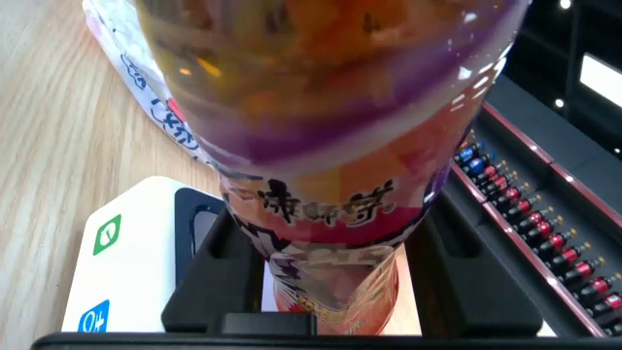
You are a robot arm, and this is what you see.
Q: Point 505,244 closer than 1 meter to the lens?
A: No.
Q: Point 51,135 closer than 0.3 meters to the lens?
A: Yes.
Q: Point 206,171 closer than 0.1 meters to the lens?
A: No.
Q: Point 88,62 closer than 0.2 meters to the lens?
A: No.
